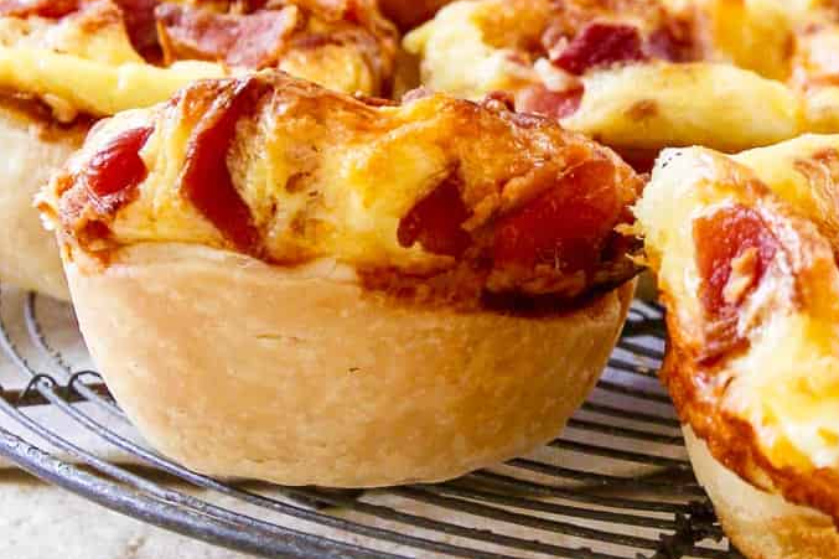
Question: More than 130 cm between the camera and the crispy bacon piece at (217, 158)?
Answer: no

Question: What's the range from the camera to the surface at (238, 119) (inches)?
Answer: 20.8 in

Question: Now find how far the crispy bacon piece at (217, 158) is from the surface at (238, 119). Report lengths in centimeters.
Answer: 0.5 cm

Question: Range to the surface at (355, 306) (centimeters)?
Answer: 52.9 cm

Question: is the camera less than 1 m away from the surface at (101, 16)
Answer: yes

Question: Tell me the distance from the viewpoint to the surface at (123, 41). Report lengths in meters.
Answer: 0.593 m

